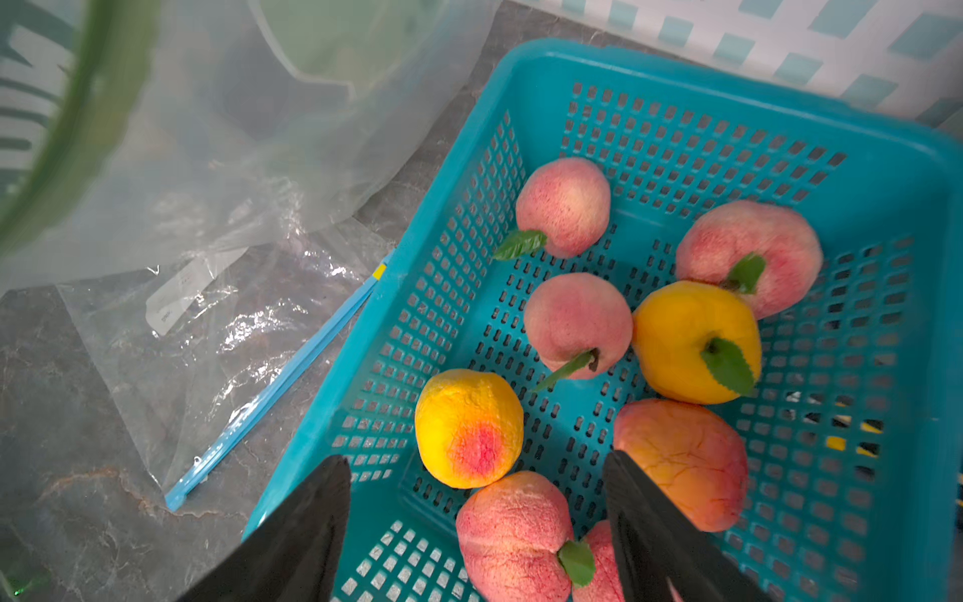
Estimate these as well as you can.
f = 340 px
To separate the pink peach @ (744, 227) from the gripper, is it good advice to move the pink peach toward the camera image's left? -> no
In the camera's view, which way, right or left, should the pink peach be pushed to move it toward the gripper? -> left
